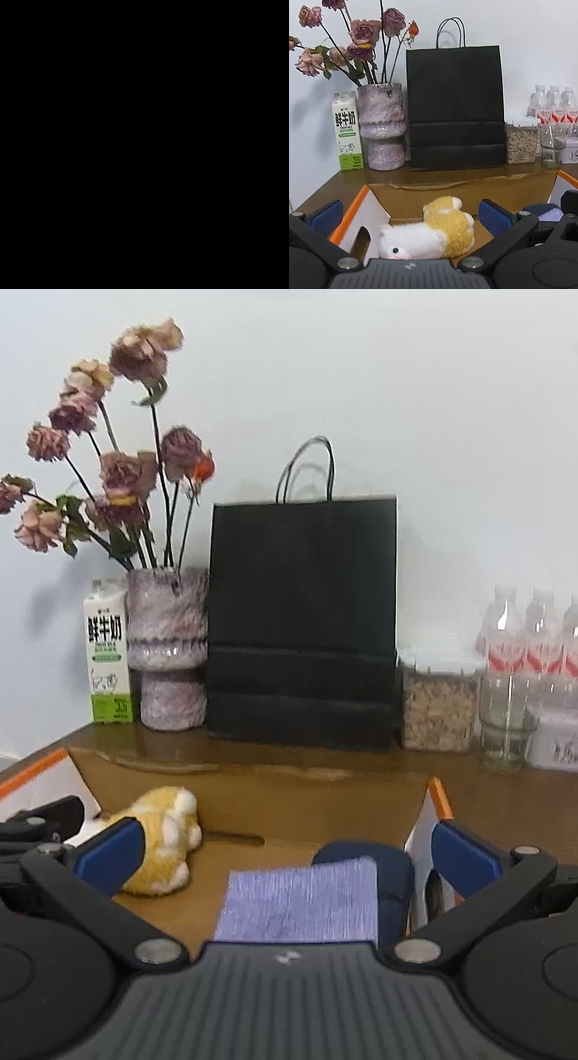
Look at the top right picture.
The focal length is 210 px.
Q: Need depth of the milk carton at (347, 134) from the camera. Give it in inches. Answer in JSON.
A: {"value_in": 23.6}
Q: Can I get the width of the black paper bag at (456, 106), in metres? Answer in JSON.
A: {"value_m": 0.252}
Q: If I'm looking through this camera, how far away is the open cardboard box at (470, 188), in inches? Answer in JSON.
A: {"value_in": 12.5}
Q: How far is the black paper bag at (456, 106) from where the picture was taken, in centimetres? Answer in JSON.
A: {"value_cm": 53.2}
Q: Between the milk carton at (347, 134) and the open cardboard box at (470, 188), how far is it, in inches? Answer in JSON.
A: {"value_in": 16.1}
